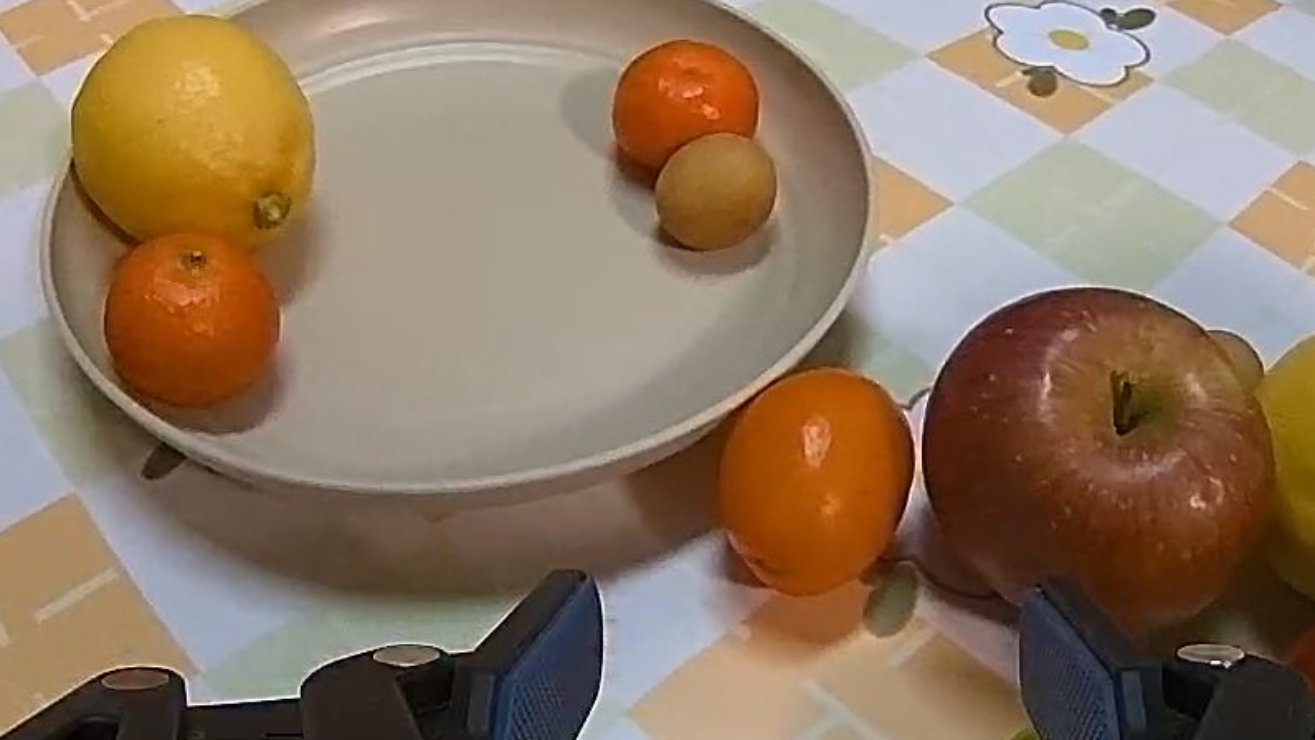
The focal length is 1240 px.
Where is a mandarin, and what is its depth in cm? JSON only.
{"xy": [815, 483], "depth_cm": 21.8}
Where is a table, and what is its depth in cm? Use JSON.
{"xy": [1162, 185], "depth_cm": 35.3}
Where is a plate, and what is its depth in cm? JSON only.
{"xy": [815, 251], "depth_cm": 29.0}
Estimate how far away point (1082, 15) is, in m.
0.429
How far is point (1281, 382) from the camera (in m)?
0.234
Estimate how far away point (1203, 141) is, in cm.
37.4
